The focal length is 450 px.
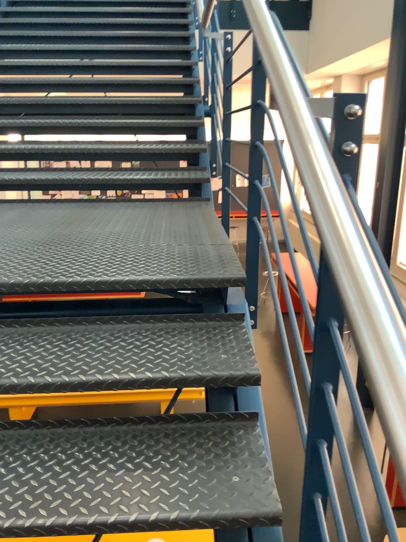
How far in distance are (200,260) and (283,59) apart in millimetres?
956

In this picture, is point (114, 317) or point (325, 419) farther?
point (114, 317)

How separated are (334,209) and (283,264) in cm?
76

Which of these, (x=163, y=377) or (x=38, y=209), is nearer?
(x=163, y=377)

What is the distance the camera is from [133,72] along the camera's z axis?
13.3 ft

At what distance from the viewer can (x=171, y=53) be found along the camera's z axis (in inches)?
173

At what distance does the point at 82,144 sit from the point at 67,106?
0.50 m

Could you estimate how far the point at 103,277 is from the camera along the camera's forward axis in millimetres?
1443

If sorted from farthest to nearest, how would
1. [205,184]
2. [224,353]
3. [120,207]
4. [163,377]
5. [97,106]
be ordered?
[97,106], [205,184], [120,207], [224,353], [163,377]

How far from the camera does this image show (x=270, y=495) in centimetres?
101

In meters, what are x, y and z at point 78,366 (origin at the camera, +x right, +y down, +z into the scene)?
(-0.34, 0.28, 1.22)

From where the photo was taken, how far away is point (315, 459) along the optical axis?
941 mm

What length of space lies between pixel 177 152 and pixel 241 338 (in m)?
2.18

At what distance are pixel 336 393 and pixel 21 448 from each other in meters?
0.81

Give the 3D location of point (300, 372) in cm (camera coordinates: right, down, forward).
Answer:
(24, 26, 110)

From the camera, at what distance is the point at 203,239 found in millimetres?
1903

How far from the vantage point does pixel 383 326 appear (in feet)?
1.20

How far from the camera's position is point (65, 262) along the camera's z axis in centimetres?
157

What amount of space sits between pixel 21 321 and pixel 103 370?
0.44 metres

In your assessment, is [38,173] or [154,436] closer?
[154,436]

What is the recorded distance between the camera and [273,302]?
1382mm

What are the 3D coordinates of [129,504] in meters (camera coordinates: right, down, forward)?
(-0.16, 0.53, 0.99)

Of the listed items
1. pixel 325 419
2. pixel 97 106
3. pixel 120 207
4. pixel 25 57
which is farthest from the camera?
pixel 25 57
